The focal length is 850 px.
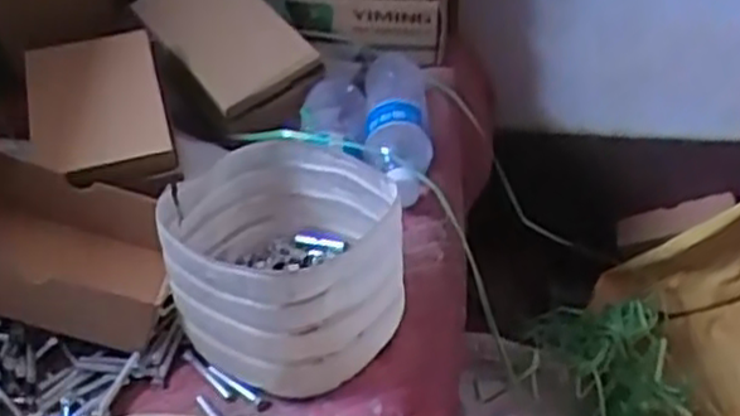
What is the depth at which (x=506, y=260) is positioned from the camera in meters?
1.290

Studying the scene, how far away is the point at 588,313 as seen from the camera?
112.5 centimetres

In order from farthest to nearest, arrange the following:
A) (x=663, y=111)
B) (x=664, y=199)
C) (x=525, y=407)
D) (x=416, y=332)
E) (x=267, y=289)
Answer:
(x=664, y=199)
(x=663, y=111)
(x=525, y=407)
(x=416, y=332)
(x=267, y=289)

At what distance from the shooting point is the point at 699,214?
1219mm

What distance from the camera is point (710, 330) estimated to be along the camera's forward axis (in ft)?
3.651

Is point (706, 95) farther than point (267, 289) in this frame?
Yes

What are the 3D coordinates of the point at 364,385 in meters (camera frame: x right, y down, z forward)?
(-0.004, 0.128, 0.619)

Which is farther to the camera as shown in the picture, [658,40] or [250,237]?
[658,40]

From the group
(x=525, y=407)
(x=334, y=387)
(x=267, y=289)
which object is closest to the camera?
(x=267, y=289)

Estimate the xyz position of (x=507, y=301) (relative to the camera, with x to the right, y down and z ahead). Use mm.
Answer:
(206, 141, 1288)

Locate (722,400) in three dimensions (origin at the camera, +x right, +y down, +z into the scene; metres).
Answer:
(0.435, 0.237, 1.062)

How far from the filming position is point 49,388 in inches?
24.35

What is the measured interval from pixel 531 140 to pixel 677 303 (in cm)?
29.0

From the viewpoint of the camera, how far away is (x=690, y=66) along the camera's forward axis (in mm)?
1093

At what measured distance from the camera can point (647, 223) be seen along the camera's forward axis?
4.049 ft

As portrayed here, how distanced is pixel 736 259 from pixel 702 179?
151 millimetres

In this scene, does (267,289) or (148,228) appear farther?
(148,228)

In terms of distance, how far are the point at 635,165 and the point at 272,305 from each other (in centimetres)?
81.4

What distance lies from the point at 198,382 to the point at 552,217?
0.694 m

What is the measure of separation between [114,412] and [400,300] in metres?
0.218

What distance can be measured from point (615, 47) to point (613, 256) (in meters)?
0.361

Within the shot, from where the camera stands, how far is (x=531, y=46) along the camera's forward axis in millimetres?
1199

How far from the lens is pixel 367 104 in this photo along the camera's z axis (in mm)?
880
